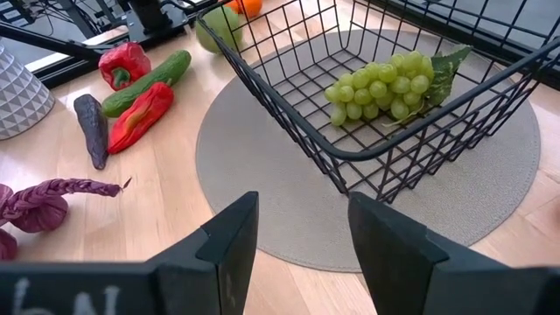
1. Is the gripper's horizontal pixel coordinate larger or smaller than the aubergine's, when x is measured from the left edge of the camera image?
larger
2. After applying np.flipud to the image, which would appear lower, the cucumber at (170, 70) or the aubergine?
the cucumber
